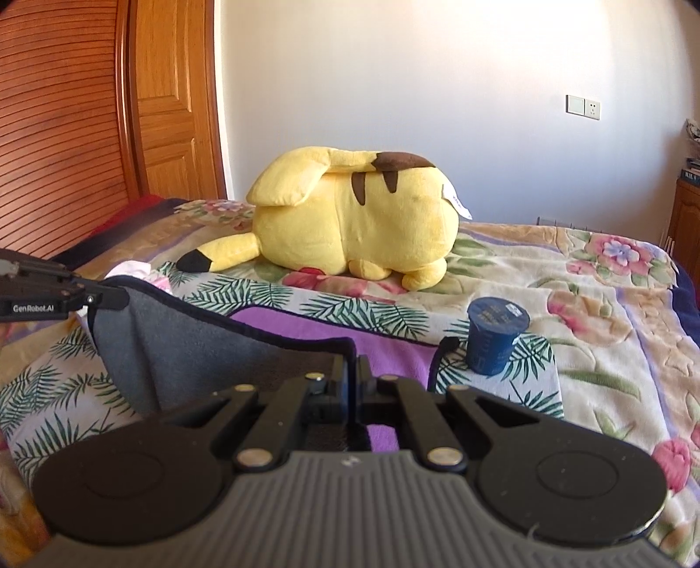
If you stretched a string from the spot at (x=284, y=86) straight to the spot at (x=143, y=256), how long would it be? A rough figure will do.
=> 1287 millimetres
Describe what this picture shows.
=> A gripper holds up a grey cloth with black edging over a flower-patterned bed, where a purple cloth, a dark blue cup and a large yellow plush toy also lie.
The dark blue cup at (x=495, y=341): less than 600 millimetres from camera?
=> yes
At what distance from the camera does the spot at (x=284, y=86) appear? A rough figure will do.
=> 1438 millimetres
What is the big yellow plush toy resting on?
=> The plush toy is resting on a bed with a floral cover.
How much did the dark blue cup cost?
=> Can't tell from the photo.
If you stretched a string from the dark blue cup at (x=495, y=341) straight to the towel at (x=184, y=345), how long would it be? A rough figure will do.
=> 271 millimetres
